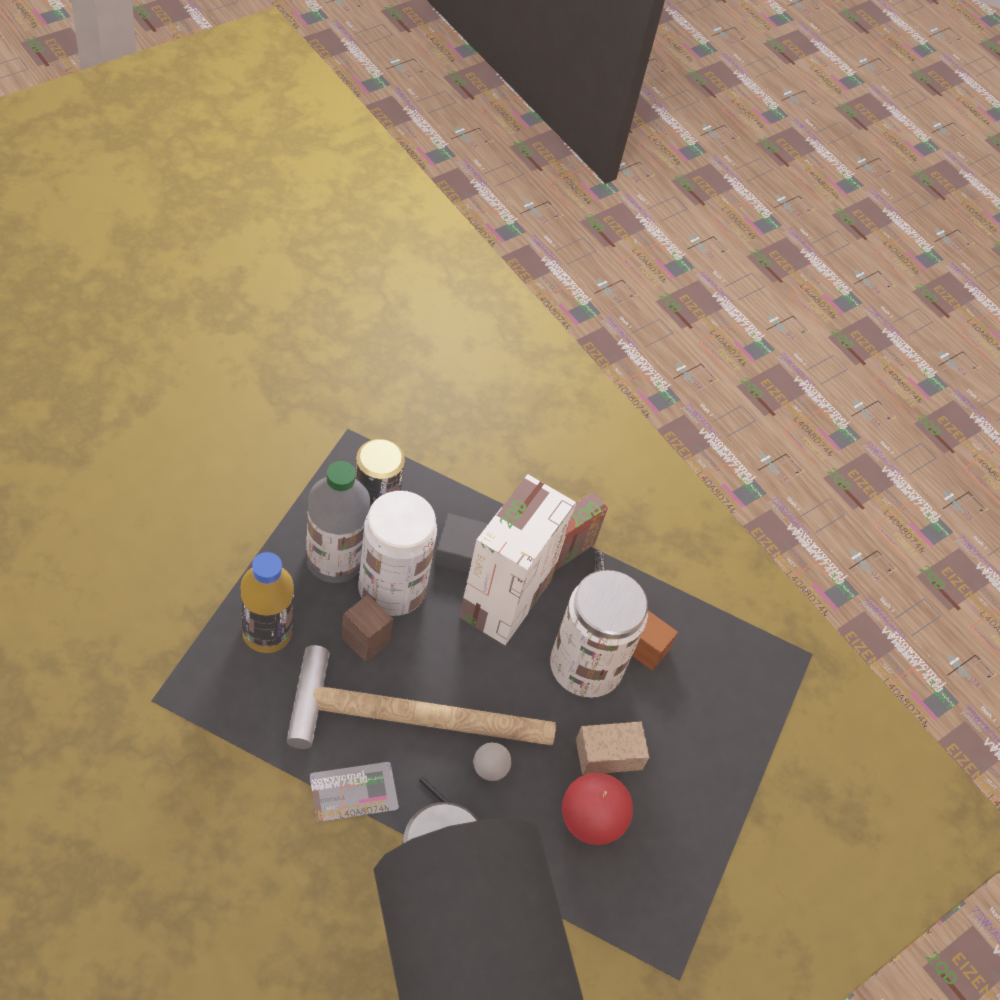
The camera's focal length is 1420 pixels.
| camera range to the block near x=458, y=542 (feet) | 5 |
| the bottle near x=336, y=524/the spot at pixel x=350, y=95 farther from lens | spot at pixel x=350, y=95 |
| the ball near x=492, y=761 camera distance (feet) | 5 |
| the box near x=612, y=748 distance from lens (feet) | 5 |
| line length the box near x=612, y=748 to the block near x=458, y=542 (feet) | 1 |
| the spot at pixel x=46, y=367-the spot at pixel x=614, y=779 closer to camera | spot at pixel x=614, y=779 |
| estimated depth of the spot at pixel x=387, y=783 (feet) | 5 |
